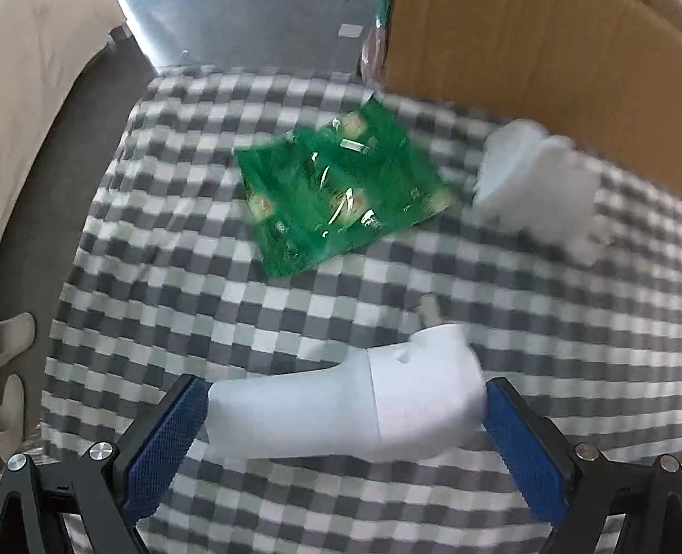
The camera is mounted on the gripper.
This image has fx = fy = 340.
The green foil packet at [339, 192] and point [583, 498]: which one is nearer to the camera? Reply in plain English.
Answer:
Looking at the green foil packet at [339, 192] and point [583, 498], the camera sits closer to point [583, 498].
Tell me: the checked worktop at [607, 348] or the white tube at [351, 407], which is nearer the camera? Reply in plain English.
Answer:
Looking at the checked worktop at [607, 348] and the white tube at [351, 407], what sits nearer the lens is the white tube.
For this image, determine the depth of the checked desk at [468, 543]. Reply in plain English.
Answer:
From the look of it, the checked desk at [468, 543] is 119 mm from the camera.
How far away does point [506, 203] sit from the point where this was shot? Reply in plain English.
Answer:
In camera coordinates, point [506, 203] has a depth of 127 mm.
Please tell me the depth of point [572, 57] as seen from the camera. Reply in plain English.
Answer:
From the lens, point [572, 57] is about 118 mm away.
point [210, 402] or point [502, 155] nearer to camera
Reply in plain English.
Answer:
Of point [210, 402] and point [502, 155], the one in front from the camera's view is point [210, 402].
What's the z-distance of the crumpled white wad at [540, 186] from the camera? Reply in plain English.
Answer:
The camera sees the crumpled white wad at [540, 186] at a depth of 119 mm.
